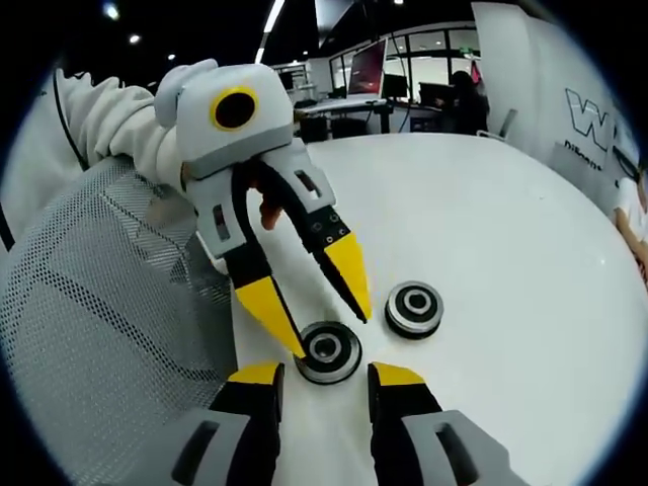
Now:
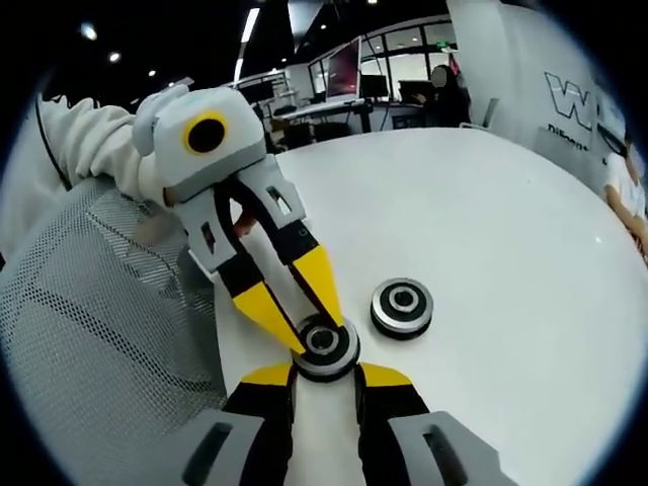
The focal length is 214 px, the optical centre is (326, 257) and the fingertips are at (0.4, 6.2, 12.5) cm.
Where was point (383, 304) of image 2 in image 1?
[398, 304]
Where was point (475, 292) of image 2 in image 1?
[482, 300]
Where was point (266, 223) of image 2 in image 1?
[293, 207]
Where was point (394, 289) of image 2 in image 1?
[409, 291]
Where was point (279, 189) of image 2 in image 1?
[309, 174]
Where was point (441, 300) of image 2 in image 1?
[452, 303]
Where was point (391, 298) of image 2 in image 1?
[406, 299]
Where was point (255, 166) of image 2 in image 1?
[281, 149]
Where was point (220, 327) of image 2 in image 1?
[234, 315]
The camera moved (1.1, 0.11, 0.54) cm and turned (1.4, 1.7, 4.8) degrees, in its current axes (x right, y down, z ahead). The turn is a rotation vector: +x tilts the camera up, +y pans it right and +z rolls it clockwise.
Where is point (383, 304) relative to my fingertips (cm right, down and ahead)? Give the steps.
Same point in image 1: (398, 304)
Lens distortion: too large to triangulate
Depth: about 13.4 cm
Right of the camera = (x - centre x) * depth / focal length = (383 - 326) * 13.4 / 214 = 3.6 cm
Down from the camera = (y - centre y) * depth / focal length = (304 - 257) * 13.4 / 214 = 2.9 cm
From the fingertips = (right, down, depth) - fingertips = (3.6, 2.9, 13.4) - (0.4, 6.2, 12.5) = (3.2, -3.3, 0.9) cm
If I closed now, would that point be between the fingertips? no
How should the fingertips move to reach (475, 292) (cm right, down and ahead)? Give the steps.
Same point in image 1: (482, 300)
Lens distortion: too large to triangulate
Depth: about 14.3 cm
Right of the camera: about 12.2 cm
Down from the camera: about 2.8 cm
From the fingertips = (right, down, depth) - fingertips = (12.2, 2.8, 14.3) - (0.4, 6.2, 12.5) = (11.8, -3.4, 1.8) cm
If I closed now, would that point be between the fingertips? no
